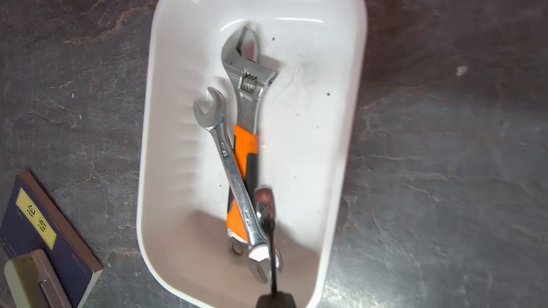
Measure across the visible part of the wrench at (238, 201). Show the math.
True span ≈ 15.6 cm
Edge pixels: (210, 110), (263, 281)
Span in pixels = √((263 − 210)² + (281 − 110)²) = 179 px
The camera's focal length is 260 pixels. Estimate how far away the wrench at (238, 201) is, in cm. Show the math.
Depth = focal length × true span ÷ span in pixels = 260 × 15.6 ÷ 179 = 22.7 cm
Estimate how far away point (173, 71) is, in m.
0.229
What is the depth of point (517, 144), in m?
0.184
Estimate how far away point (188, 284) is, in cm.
22.4
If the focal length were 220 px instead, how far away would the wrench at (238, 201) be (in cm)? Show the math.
Depth = focal length × true span ÷ span in pixels = 220 × 15.6 ÷ 179 = 19.2 cm
